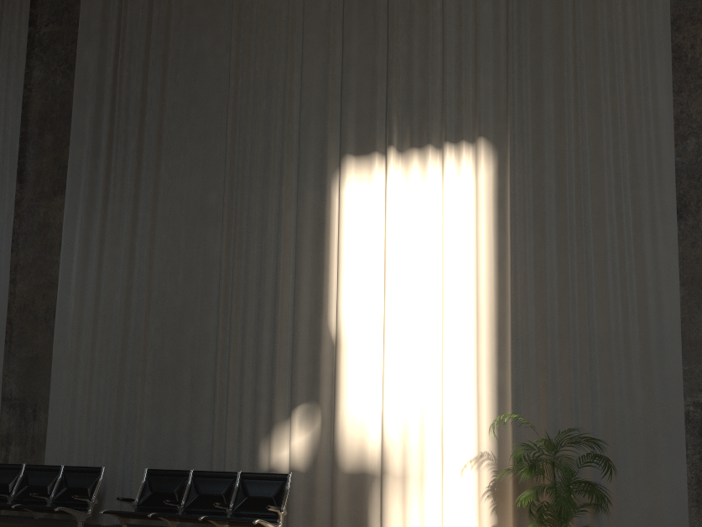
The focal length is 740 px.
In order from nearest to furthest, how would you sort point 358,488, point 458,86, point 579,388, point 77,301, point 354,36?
1. point 579,388
2. point 358,488
3. point 458,86
4. point 354,36
5. point 77,301

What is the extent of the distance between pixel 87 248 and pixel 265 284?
2.84 metres

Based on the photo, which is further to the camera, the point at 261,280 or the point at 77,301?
the point at 77,301

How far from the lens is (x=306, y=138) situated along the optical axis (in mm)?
9016

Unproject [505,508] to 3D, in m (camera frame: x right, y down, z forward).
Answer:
(1.56, 2.46, 7.16)

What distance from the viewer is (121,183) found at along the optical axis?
10.1 metres

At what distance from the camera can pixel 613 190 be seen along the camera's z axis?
7.47 m

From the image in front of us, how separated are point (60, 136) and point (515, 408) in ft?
24.7

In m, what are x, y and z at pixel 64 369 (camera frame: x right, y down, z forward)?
(-3.79, 1.41, 9.77)

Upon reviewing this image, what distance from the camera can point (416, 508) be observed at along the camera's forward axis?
749 centimetres

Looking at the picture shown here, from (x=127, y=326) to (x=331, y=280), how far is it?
2.89 meters

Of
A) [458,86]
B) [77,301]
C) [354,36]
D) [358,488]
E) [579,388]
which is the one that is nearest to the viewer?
[579,388]

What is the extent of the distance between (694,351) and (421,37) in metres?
4.57

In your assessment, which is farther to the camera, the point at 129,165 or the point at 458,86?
the point at 129,165

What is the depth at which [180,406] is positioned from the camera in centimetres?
890

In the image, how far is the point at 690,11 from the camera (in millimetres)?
7746

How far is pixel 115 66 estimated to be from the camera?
10.5 m

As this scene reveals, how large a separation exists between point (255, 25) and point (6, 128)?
415 cm

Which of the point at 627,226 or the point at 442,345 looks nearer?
the point at 627,226

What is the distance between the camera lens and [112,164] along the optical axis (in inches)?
399

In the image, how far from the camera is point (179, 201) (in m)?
9.60

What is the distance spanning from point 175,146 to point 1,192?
2997mm

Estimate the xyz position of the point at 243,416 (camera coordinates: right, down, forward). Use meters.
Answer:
(-1.26, 1.79, 8.51)
